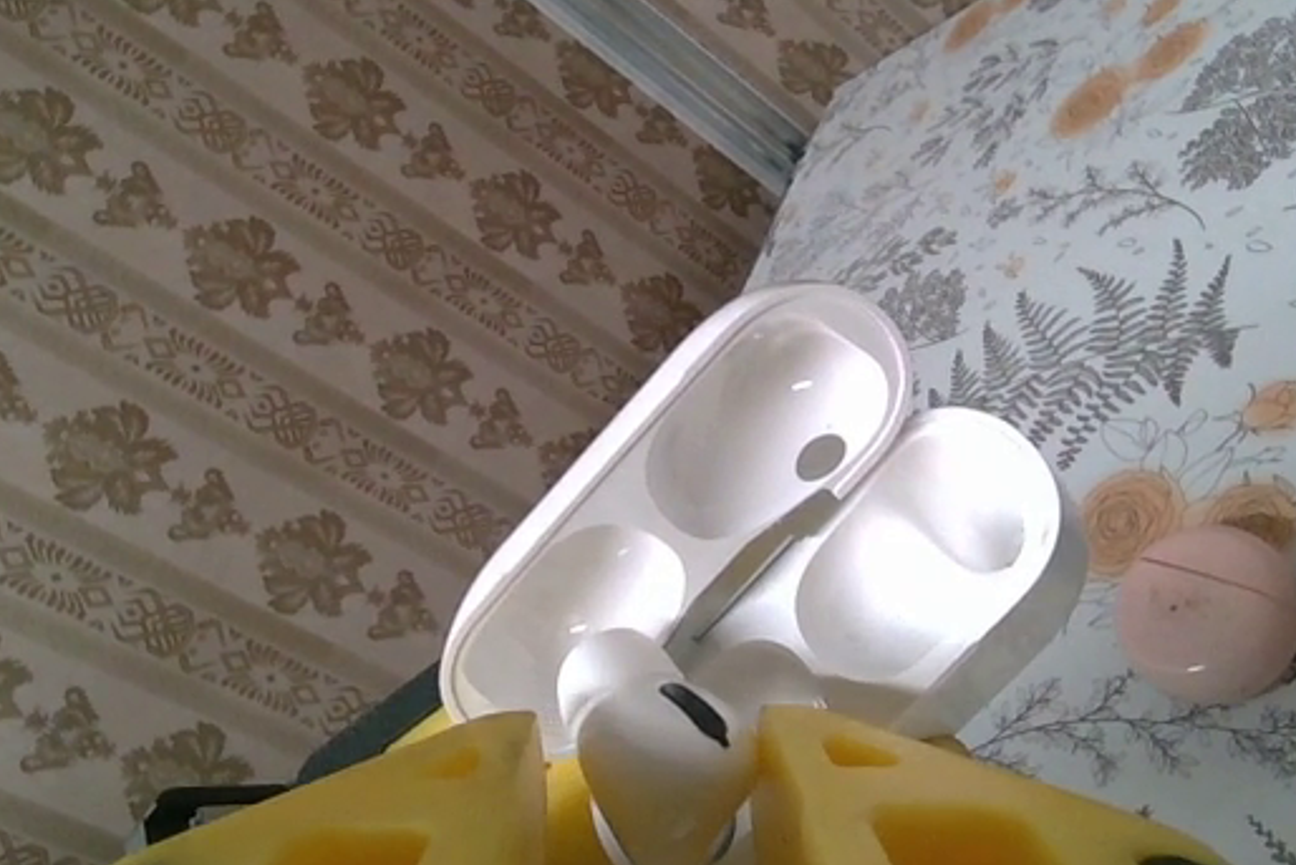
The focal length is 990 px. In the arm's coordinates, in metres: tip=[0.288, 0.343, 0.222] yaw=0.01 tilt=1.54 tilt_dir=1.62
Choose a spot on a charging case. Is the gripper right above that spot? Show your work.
Charging case: at (835, 505)
Going straight down, the gripper lands at: (652, 755)
Error right in the image ≈ 0.025 m
Error up in the image ≈ 0.016 m
Image right, in the arm's axes = (cos(yaw), sin(yaw)) = (cos(0.01), sin(0.01)) = (1.000, 0.010)
Image up, in the arm's axes = (-sin(yaw), cos(yaw)) = (-0.010, 1.000)
Move = error right × image right + error up × image up = 0.025 × (1.000, 0.010) + 0.016 × (-0.010, 1.000) = (0.025, 0.016) m
New position = tip + move = (0.288, 0.343) + (0.025, 0.016) = (0.313, 0.359) m
Length of the move = √(0.025² + 0.016²) = 0.030 m
Lined up (within 0.02 m)? 0.030 ≥ 0.02, so no
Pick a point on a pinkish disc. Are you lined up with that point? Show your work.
Pinkish disc: at (1206, 614)
Going straight down, the gripper lands at: (652, 755)
Error right in the image ≈ 0.010 m
Error up in the image ≈ 0.131 m
Image right, in the arm's axes = (cos(yaw), sin(yaw)) = (cos(0.01), sin(0.01)) = (1.000, 0.010)
Image up, in the arm's axes = (-sin(yaw), cos(yaw)) = (-0.010, 1.000)
Move = error right × image right + error up × image up = 0.010 × (1.000, 0.010) + 0.131 × (-0.010, 1.000) = (0.009, 0.131) m
New position = tip + move = (0.288, 0.343) + (0.009, 0.131) = (0.297, 0.474) m
Length of the move = √(0.009² + 0.131²) = 0.131 m
Lined up (within 0.02 m)? 0.131 ≥ 0.02, so no
